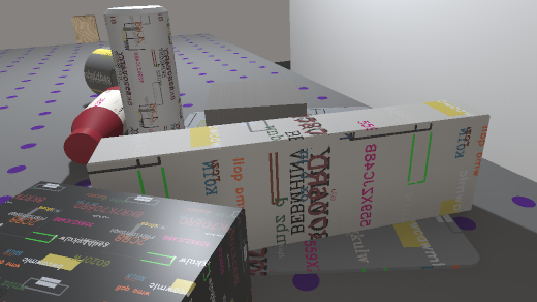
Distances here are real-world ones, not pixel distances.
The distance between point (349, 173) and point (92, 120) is 25 cm.
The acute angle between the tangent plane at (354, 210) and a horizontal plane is 90°.
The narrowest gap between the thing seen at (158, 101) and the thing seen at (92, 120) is 1 cm.
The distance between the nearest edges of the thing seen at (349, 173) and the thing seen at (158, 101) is 12 cm.
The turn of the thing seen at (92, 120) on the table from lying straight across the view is 83°.
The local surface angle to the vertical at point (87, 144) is 0°.
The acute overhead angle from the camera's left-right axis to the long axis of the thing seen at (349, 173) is 12°.
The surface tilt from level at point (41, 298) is 0°.
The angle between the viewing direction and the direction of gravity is 65°.
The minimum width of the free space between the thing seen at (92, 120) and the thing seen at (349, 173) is 12 cm.
